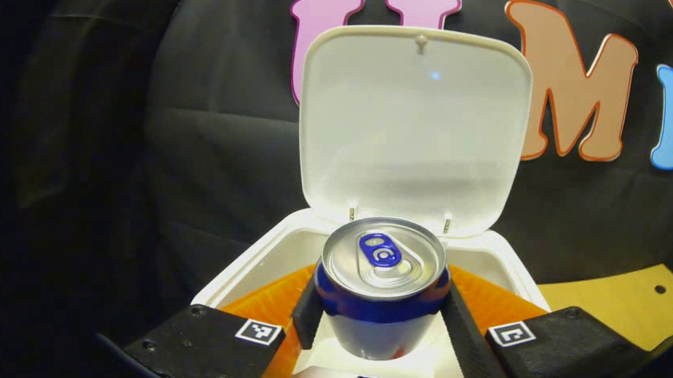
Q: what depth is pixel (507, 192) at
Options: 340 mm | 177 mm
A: 177 mm
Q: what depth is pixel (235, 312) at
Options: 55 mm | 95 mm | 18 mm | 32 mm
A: 95 mm
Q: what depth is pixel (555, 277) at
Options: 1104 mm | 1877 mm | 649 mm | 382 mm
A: 382 mm
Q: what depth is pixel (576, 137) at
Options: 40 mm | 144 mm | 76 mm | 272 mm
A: 272 mm
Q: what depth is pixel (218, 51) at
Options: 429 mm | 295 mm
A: 429 mm
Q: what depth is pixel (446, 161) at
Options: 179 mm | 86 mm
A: 179 mm
